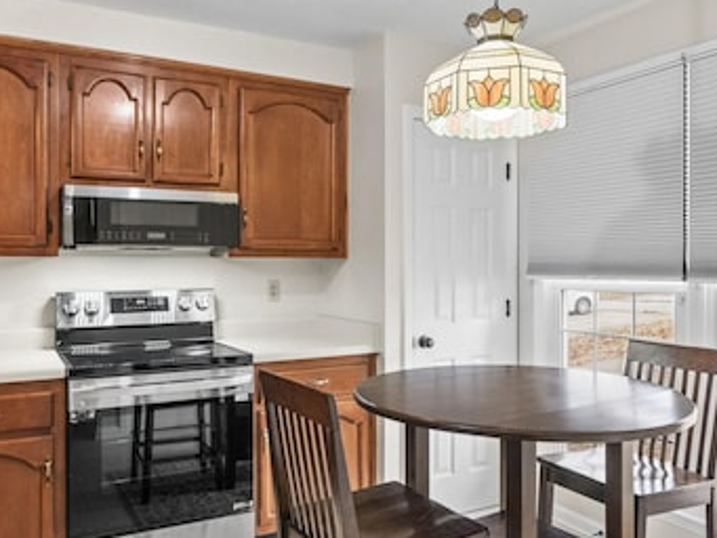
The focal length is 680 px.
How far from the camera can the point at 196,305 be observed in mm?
3386

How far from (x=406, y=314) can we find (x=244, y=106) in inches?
50.3

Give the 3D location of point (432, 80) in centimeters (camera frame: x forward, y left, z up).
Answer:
(200, -21, 55)

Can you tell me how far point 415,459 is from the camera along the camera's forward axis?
217cm

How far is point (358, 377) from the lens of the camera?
3.26 metres

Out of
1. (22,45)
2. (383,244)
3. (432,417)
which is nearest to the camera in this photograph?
(432,417)

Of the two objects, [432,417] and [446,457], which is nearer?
[432,417]

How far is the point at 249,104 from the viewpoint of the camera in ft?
10.9

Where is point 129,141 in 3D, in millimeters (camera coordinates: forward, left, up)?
(3031, 1025, 566)

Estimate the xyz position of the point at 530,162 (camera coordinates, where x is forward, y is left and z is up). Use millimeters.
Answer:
(3544, -885, 546)

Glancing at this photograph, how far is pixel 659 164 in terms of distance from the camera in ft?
9.49

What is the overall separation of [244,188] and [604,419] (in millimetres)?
2092

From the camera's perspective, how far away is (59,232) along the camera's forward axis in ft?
9.50

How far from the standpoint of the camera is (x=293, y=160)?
3.44 metres

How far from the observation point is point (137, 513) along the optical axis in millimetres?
2705

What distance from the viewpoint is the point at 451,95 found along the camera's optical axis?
1910 mm

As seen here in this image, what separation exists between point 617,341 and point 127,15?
2691 millimetres

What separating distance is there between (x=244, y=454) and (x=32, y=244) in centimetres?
127

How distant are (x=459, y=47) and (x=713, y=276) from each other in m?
1.70

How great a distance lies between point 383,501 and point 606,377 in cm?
92

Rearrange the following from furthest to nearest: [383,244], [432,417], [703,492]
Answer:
[383,244], [703,492], [432,417]

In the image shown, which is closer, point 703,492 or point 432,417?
point 432,417

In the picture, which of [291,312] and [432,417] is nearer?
[432,417]
